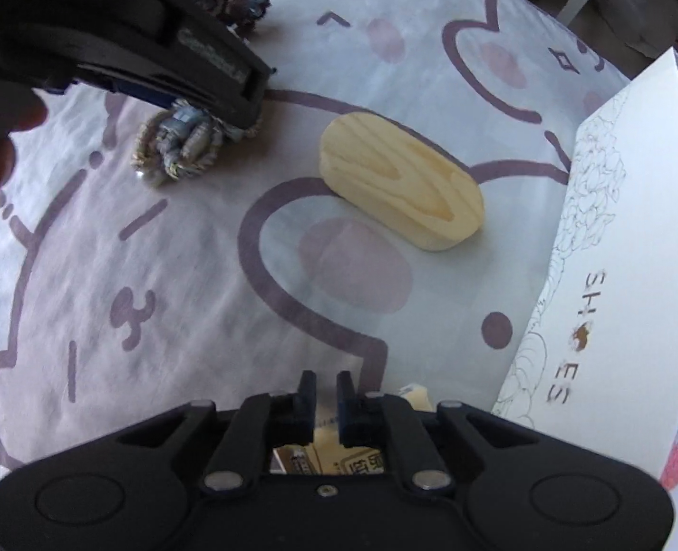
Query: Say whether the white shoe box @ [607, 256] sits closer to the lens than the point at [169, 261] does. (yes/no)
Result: yes
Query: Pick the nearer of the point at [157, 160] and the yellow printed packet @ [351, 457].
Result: the yellow printed packet @ [351, 457]
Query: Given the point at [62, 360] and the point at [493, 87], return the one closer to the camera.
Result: the point at [62, 360]
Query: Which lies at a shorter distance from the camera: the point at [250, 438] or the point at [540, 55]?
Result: the point at [250, 438]
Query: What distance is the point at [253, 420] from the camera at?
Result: about 7.6 centimeters
